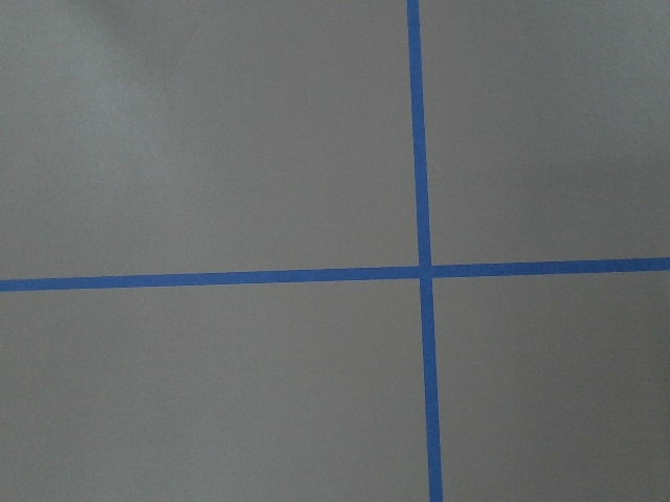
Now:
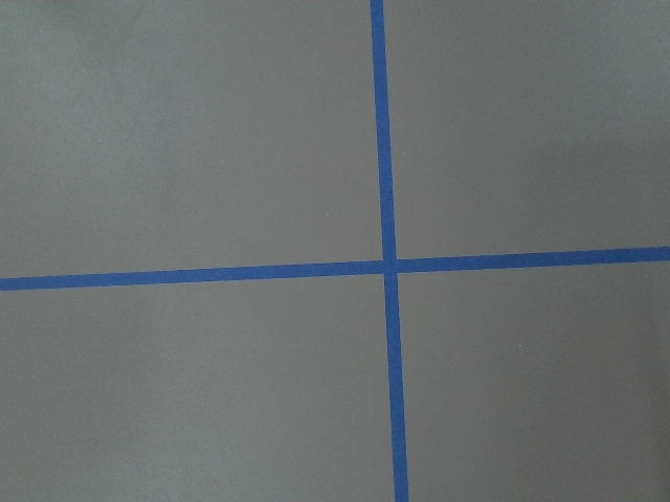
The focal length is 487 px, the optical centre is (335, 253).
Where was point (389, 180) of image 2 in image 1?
[425, 191]
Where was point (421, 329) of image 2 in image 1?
[454, 331]
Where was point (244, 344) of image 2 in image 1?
[286, 344]
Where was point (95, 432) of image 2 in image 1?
[139, 428]
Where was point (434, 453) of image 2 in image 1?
[467, 448]
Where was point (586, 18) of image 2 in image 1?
[605, 48]
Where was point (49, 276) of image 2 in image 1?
[96, 277]
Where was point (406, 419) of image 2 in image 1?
[440, 416]
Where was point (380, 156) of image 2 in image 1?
[416, 169]
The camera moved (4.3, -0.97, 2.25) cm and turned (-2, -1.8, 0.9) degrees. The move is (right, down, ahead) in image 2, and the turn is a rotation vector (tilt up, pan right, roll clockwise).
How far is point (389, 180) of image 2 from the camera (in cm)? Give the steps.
Match in image 1: (425, 191)
Lens distortion: small
With the camera's turn undone = (425, 191) rotated by (2, 1.8, -0.9) degrees = (440, 172)
Shift in x = 440 - 389 = 51 px
Pixels from centre = 440 - 335 = 105 px
Depth = (focal length * move right - pixels from centre * move ahead) / shift = (487 * 4.3 - 105 * 2.25) / 51 = (2094.1 - 236.25) / 51 = 1857.85 / 51 = 36.4 cm
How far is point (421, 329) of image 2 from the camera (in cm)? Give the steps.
Match in image 1: (454, 331)
Lens distortion: small
With the camera's turn undone = (454, 331) rotated by (2, 1.8, -0.9) degrees = (471, 312)
Shift in x = 471 - 421 = 50 px
Pixels from centre = 471 - 335 = 136 px
Depth = (focal length * move right - pixels from centre * move ahead) / shift = (487 * 4.3 - 136 * 2.25) / 50 = (2094.1 - 306) / 50 = 1788.1 / 50 = 35.8 cm
